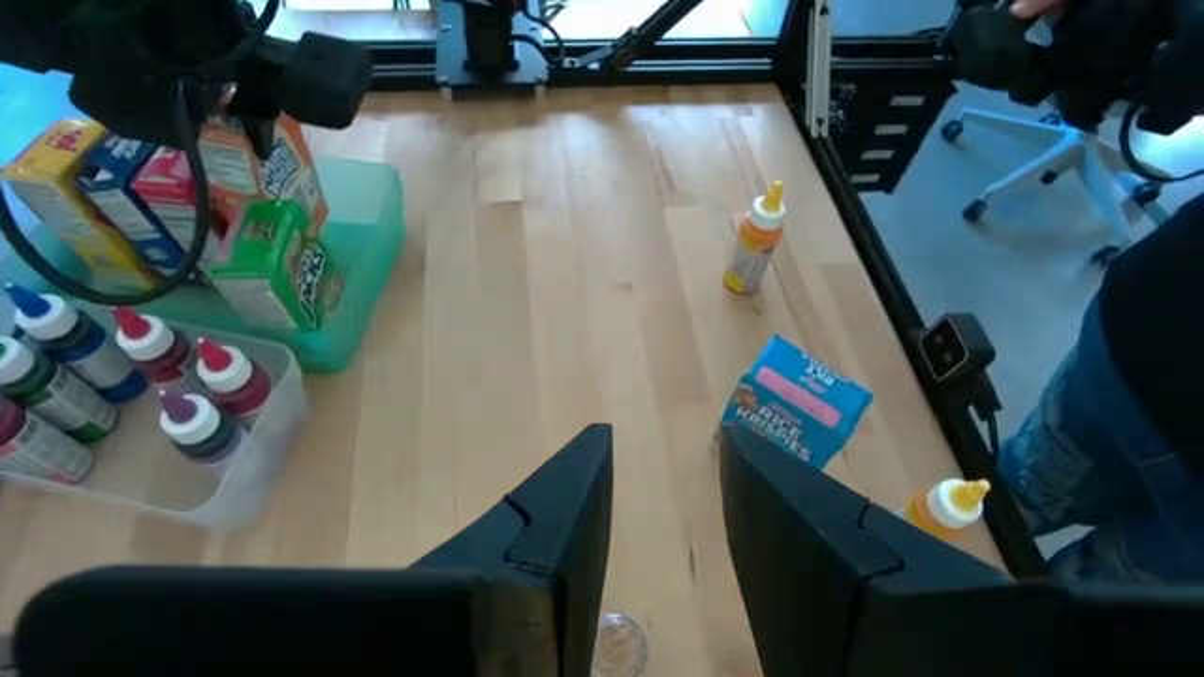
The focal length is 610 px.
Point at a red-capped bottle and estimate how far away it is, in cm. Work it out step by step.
Location: (236, 378)
Edge pixels: (200, 355), (262, 403)
Size in pixels = √((262 − 200)² + (403 − 355)²) = 78 px
Actual size ≈ 5.0 cm
Distance from the camera = focal length × actual size ÷ size in pixels = 610 × 5.0 ÷ 78 = 39.1 cm
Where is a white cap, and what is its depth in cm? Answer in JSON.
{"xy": [19, 360], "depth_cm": 37.9}
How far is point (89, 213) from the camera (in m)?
0.43
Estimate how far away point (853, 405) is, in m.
0.36
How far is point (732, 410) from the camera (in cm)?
41.3
